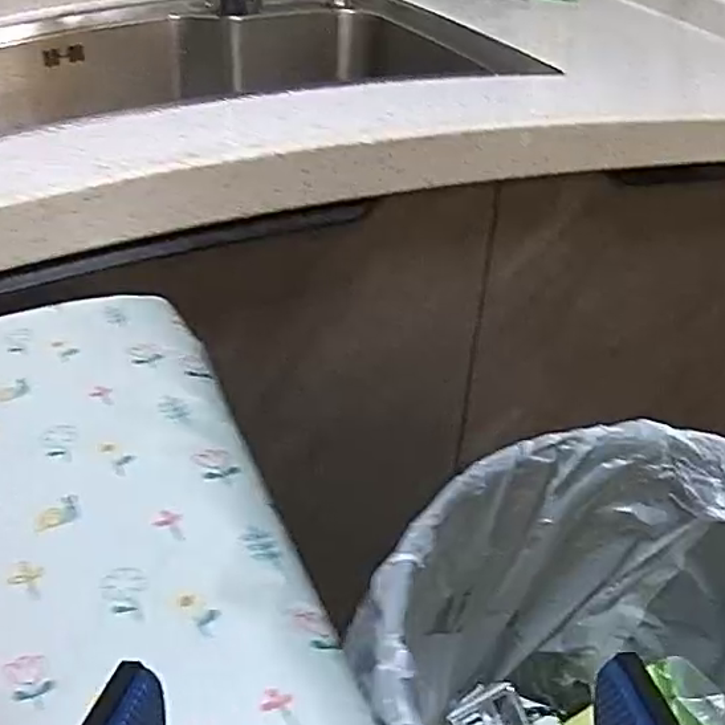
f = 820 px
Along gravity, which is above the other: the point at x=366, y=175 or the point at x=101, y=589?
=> The point at x=366, y=175 is higher.
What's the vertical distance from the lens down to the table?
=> The camera is at 24.3 centimeters.
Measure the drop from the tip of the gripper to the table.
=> The tips are 13.0 centimeters up.
